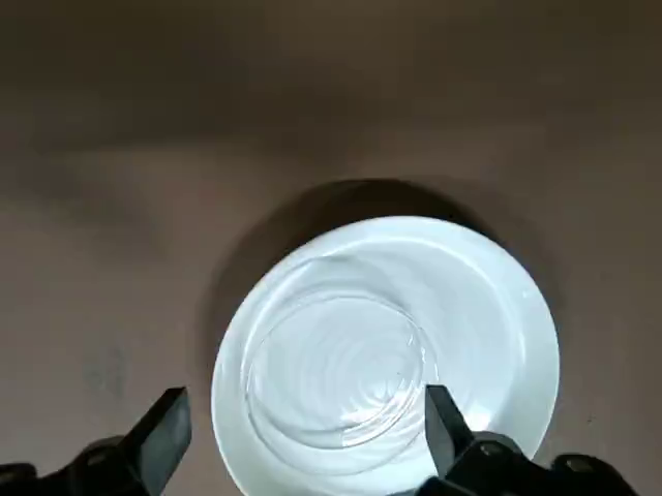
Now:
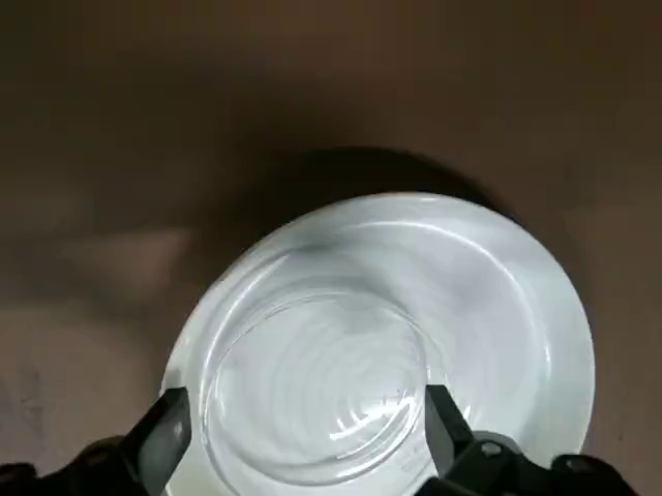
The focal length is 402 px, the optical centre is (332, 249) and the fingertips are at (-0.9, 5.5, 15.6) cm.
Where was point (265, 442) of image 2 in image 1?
[292, 412]
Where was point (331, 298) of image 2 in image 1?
[346, 298]
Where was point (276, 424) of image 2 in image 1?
[301, 398]
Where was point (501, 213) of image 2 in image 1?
[486, 235]
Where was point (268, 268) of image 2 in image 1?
[297, 273]
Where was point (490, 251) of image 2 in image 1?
[475, 263]
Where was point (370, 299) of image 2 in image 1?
[377, 299]
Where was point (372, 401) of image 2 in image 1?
[377, 382]
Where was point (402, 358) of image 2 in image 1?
[402, 347]
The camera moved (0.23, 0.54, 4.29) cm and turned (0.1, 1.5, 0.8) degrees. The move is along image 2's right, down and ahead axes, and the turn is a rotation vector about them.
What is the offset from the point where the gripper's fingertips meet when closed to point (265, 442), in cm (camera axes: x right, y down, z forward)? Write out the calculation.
Same point in image 1: (292, 412)
Lens distortion: small
Without the rotation = (292, 412) rotated by (-0.1, -1.5, -0.8) degrees = (284, 414)
Disparity in y = 414 - 442 = -28 px
Pixels from centre = 414 - 249 = 165 px
Depth = (focal length × move down - pixels from centre × move ahead) / disparity = (402 × 0.54 - 165 × 4.29) / (-28) = (217.08 - 707.85) / (-28) = -490.77 / (-28) = 17.5 cm
Right of the camera = (x - centre x) × depth / focal length = (265 - 332) × 17.5 / 402 = -2.9 cm
Down from the camera = (y - centre y) × depth / focal length = (442 - 249) × 17.5 / 402 = 8.4 cm
From the fingertips = (right, down, depth) - fingertips = (-2.9, 8.4, 17.5) - (-0.9, 5.5, 15.6) = (-2.0, 2.9, 1.9) cm
Between the fingers? no
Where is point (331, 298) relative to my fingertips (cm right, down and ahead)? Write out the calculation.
Same point in image 1: (346, 298)
Lens distortion: small
Without the rotation = (346, 298) rotated by (-0.1, -1.5, -0.8) degrees = (336, 299)
Disparity in x = 336 - 331 = 5 px, too small to triangulate
Depth by eye ≈ 16.5 cm
Right of the camera = (x - centre x) × depth / focal length = (331 - 332) × 16.5 / 402 = 0.0 cm
Down from the camera = (y - centre y) × depth / focal length = (298 - 249) × 16.5 / 402 = 2.0 cm
From the fingertips = (right, down, depth) - fingertips = (0.0, 2.0, 16.5) - (-0.9, 5.5, 15.6) = (0.9, -3.5, 0.9) cm
Between the fingers? no
